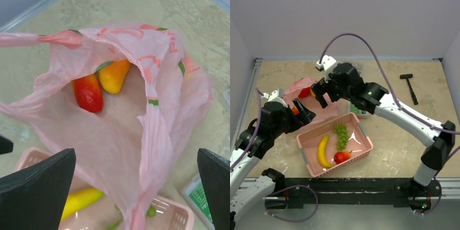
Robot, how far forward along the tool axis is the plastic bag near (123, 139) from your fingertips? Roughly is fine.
14 centimeters
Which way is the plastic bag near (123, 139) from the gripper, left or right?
left
